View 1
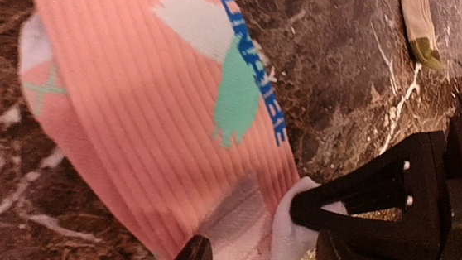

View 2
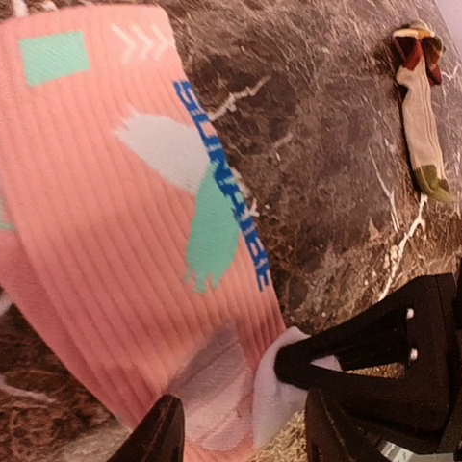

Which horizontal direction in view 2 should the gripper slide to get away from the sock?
Right.
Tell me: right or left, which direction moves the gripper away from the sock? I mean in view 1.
Right.
